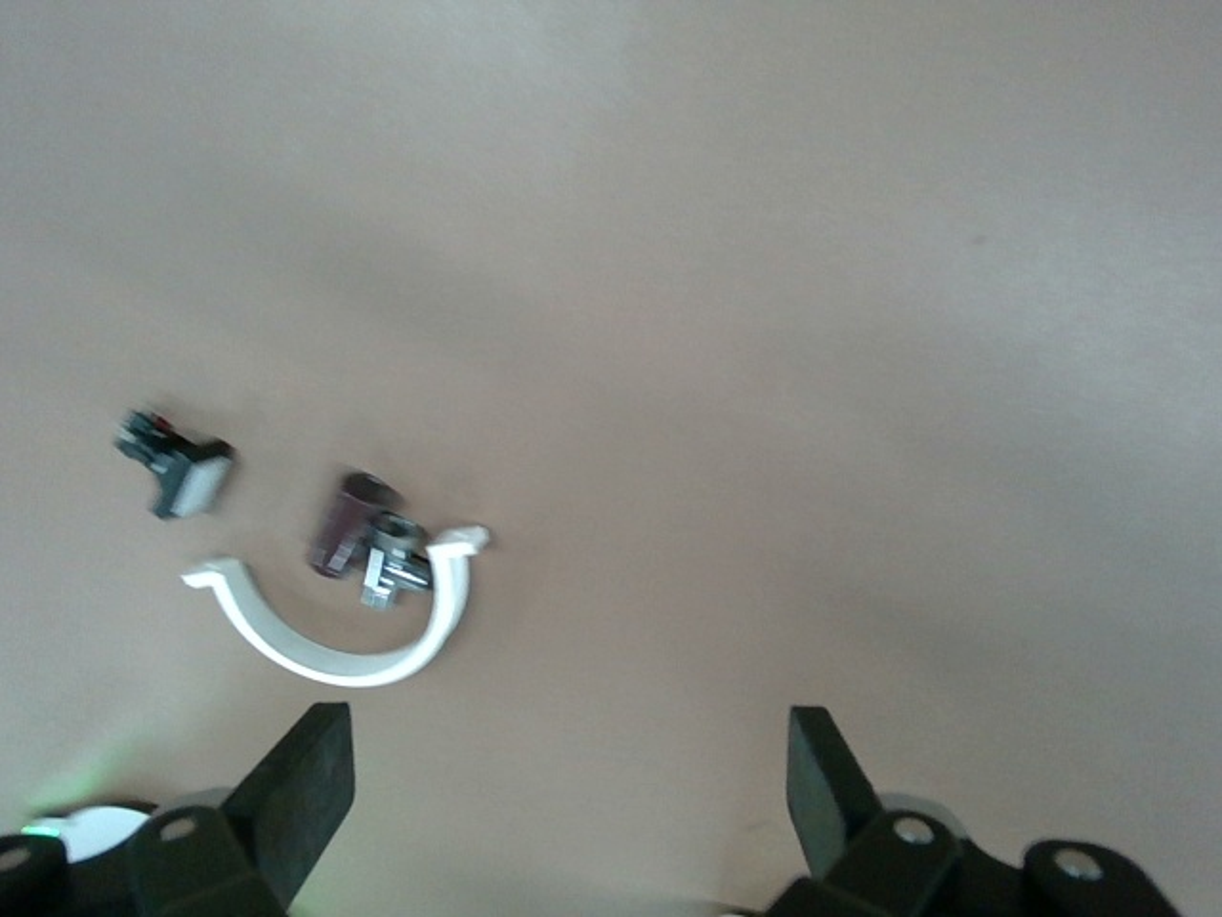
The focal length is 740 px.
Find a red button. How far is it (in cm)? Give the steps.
Location: (172, 459)
Edge pixels: (117, 449), (218, 490)
Apparent span = sqrt((218 - 117)**2 + (490 - 449)**2) = 109 px
Actual span ~ 6.2 cm
Distance = focal length * actual span / apparent span = 740 * 6.2 / 109 = 42.1 cm
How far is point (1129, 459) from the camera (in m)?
0.372
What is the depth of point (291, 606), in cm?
48.4
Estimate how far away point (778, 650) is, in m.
0.440
